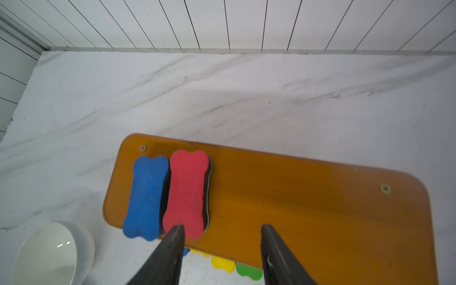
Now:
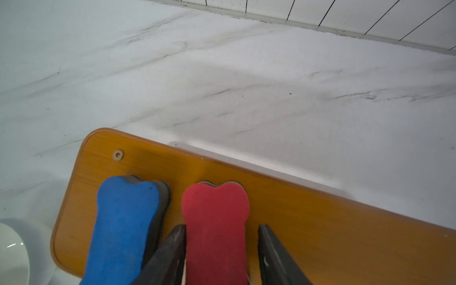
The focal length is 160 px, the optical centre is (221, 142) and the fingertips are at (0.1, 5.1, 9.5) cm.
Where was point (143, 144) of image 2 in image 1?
[157, 139]
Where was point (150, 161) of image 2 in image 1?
[163, 149]
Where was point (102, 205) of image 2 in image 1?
[136, 172]
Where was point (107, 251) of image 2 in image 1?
[140, 198]
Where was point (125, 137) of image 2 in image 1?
[147, 137]
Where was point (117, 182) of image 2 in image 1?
[144, 158]
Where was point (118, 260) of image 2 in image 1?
[146, 203]
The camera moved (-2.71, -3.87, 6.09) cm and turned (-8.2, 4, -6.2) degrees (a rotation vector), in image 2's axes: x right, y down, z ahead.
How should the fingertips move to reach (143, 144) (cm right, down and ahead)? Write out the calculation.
In image 1: (157, 139)
Lens distortion: small
With the camera's turn undone = (157, 139) rotated by (8.2, -4, 6.2) degrees = (144, 108)
Disparity in y = 108 − 144 = -36 px
Pixels from centre = 108 − 142 = -34 px
Depth = (focal length × move down − pixels from centre × move ahead) ÷ disparity = (160 × (-3.87) − (-34) × 6.09) ÷ (-36) = (-619.2 − (-207.06)) ÷ (-36) = -412.14 ÷ (-36) = 11.4 cm
Right of the camera = (x − centre x) × depth ÷ focal length = (143 − 221) × 11.4 ÷ 160 = -5.6 cm
Down from the camera = (y − centre y) × depth ÷ focal length = (144 − 142) × 11.4 ÷ 160 = 0.1 cm
From the fingertips = (right, down, depth) − fingertips = (-5.6, 0.1, 11.4) − (0.1, 5.1, 9.5) = (-5.7, -5.0, 1.9) cm
Between the fingers? no
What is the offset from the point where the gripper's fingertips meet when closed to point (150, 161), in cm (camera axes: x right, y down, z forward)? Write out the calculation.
In image 1: (163, 149)
Lens distortion: small
With the camera's turn undone = (163, 149) rotated by (8.2, -4, 6.2) degrees = (150, 119)
Disparity in y = 119 − 161 = -42 px
Pixels from centre = 119 − 142 = -23 px
Depth = (focal length × move down − pixels from centre × move ahead) ÷ disparity = (160 × (-3.87) − (-23) × 6.09) ÷ (-42) = (-619.2 − (-140.07)) ÷ (-42) = -479.13 ÷ (-42) = 11.4 cm
Right of the camera ≈ -5.1 cm
Down from the camera ≈ 1.2 cm
From the fingertips = (right, down, depth) − fingertips = (-5.1, 1.2, 11.4) − (0.1, 5.1, 9.5) = (-5.2, -3.9, 1.9) cm
Between the fingers? no
